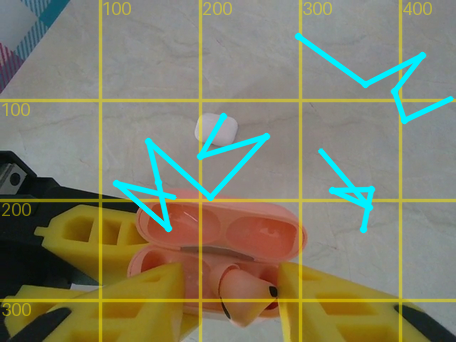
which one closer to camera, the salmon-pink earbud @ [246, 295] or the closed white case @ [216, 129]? The salmon-pink earbud.
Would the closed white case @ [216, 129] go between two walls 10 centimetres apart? Yes.
